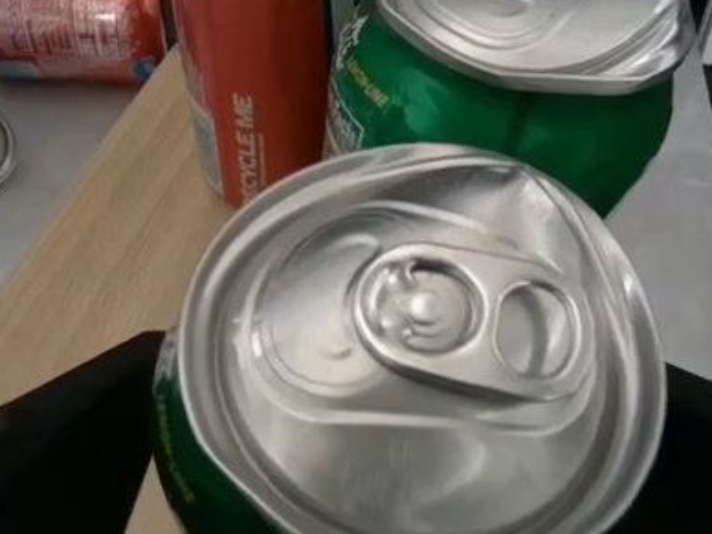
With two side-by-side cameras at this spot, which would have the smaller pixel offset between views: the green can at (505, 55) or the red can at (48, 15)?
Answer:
the red can
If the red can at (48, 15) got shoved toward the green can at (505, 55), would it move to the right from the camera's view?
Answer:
yes
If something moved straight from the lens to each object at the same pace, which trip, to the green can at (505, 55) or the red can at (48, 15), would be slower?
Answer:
the red can
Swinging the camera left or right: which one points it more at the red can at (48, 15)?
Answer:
left
